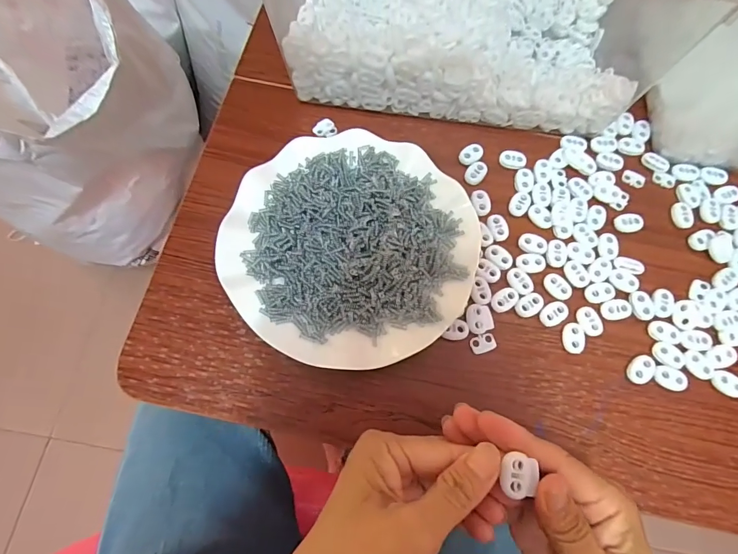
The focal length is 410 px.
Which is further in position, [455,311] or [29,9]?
[29,9]

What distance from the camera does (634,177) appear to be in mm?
355

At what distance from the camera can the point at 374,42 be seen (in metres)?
0.318

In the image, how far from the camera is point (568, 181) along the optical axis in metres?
0.349

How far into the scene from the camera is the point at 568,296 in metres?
0.317

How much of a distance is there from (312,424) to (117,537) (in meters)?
0.226

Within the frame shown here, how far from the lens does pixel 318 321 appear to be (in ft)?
0.962

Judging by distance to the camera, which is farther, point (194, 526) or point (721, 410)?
point (194, 526)

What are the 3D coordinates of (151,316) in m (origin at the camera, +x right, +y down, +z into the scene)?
(-0.162, 0.029, 0.308)

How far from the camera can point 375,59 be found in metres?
0.321

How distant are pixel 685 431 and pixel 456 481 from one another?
20.2 cm

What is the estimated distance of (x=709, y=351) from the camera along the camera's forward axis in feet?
0.998

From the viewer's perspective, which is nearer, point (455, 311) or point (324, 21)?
point (455, 311)

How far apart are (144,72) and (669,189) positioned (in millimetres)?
564

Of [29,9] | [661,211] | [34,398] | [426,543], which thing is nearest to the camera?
[426,543]

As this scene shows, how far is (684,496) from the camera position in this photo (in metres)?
0.280

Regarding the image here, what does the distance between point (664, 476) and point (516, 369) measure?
0.118 meters

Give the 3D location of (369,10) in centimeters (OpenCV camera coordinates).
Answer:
(0.1, -23.2, 36.0)

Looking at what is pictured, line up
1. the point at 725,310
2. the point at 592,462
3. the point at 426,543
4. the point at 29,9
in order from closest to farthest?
the point at 426,543
the point at 592,462
the point at 725,310
the point at 29,9

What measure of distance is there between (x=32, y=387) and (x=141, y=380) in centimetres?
75.1

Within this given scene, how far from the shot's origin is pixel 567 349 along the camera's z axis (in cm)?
30.5

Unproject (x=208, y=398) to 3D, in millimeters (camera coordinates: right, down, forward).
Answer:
(-115, 86, 294)

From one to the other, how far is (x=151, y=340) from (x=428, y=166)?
251 mm
